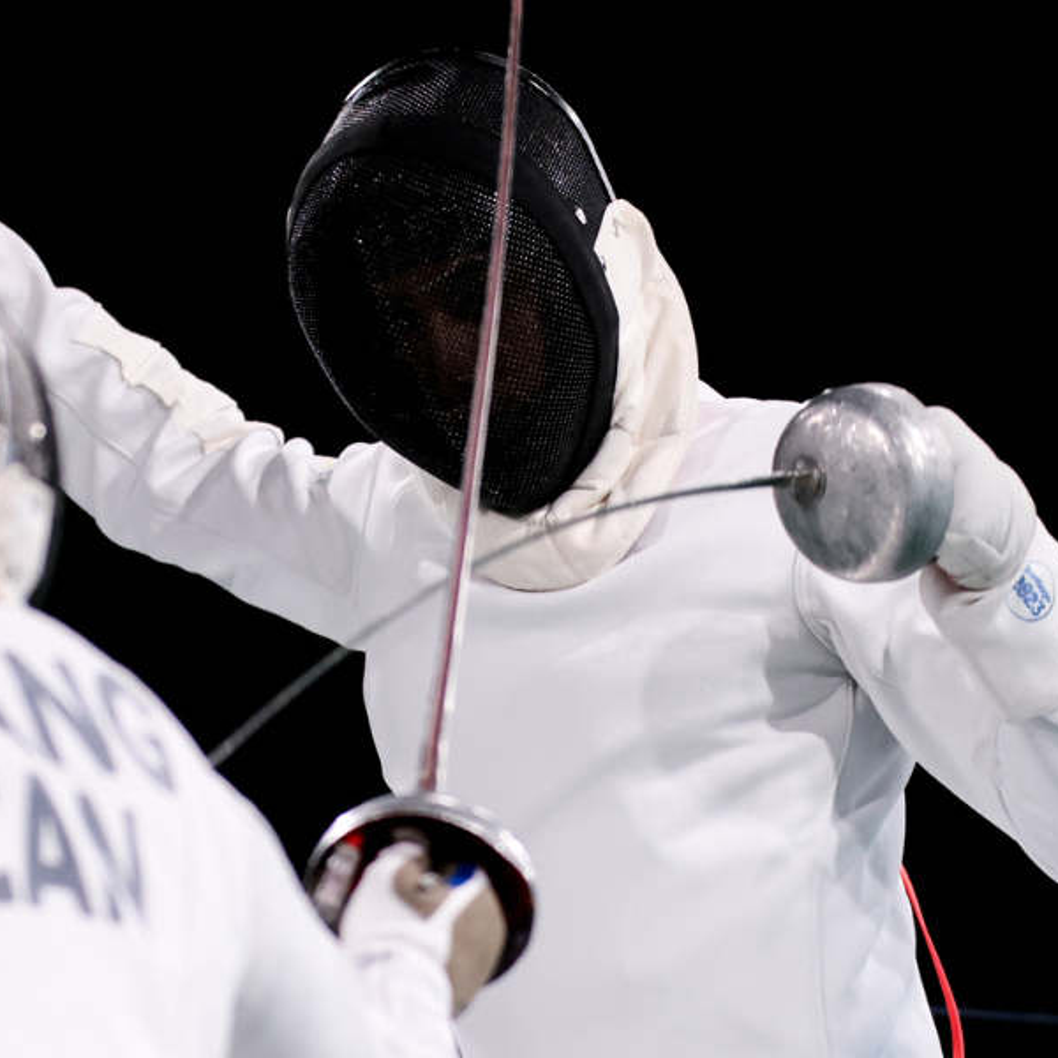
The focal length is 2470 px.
Can I get the width of the black mesh fencing mask at (x=436, y=263)? No need to be exact.
0.2 m
What's the camera's distance to the white fencing glove at (x=1009, y=588)? No need to be exact.
1.5 m
Let me know the depth of the black mesh fencing mask at (x=436, y=263). No need to be exact.
1.7 m
